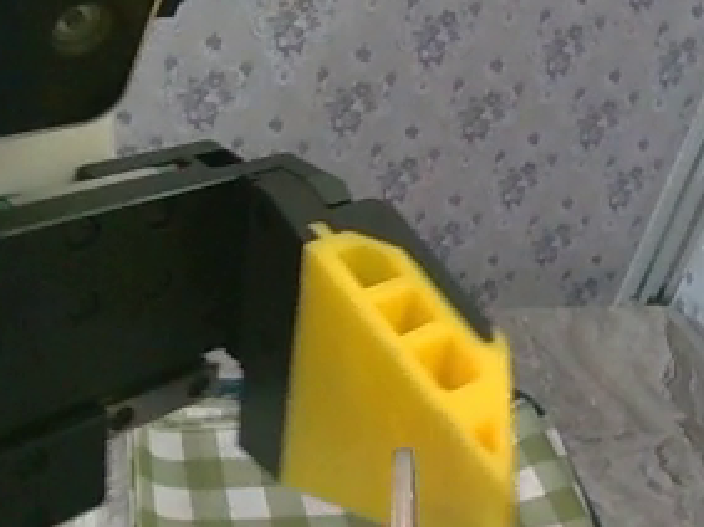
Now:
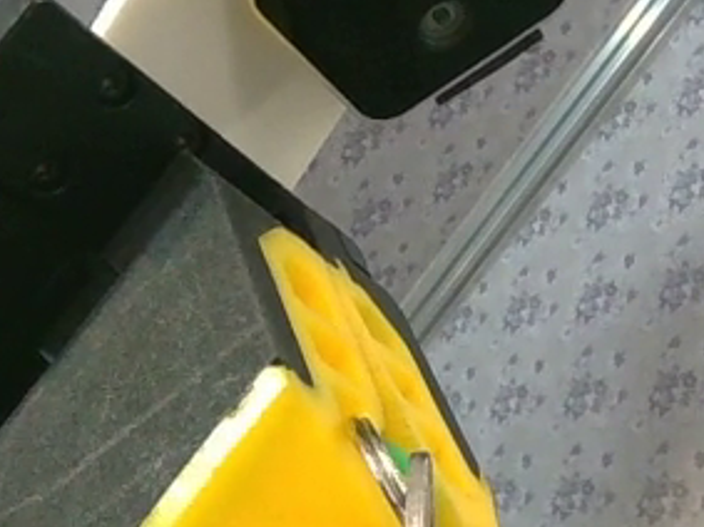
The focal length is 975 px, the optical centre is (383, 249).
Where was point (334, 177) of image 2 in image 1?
[546, 94]
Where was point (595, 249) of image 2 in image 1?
out of view
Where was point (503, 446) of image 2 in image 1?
out of view
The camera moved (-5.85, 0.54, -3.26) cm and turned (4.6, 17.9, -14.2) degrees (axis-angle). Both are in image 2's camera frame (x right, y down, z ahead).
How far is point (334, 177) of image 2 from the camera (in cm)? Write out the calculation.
Match in image 1: (546, 94)
Lens distortion: small
With the camera's turn undone = (546, 94) rotated by (-4.6, -17.9, 14.2) degrees = (265, 181)
Disparity in x = 265 − 334 = -69 px
Pixels from centre = 265 − 383 = -118 px
Depth = (focal length × move right − pixels from centre × move ahead) ÷ disparity = (975 × (-5.85) − (-118) × (-3.26)) ÷ (-69) = (-5703.75 − 384.68) ÷ (-69) = -6088.43 ÷ (-69) = 88.2 cm
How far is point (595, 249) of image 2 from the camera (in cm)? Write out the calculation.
Match in image 1: out of view, so can't triangulate
Depth ≈ 88.9 cm
